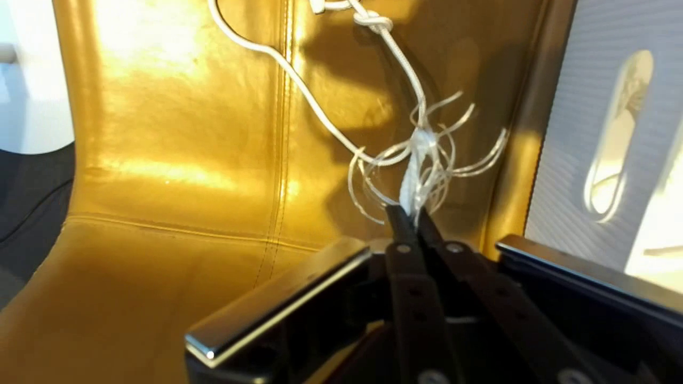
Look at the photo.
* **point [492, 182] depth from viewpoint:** 370 mm
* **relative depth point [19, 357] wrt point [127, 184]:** -125 mm
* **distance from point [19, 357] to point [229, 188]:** 204 mm
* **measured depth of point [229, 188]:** 397 mm
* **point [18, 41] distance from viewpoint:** 1099 mm
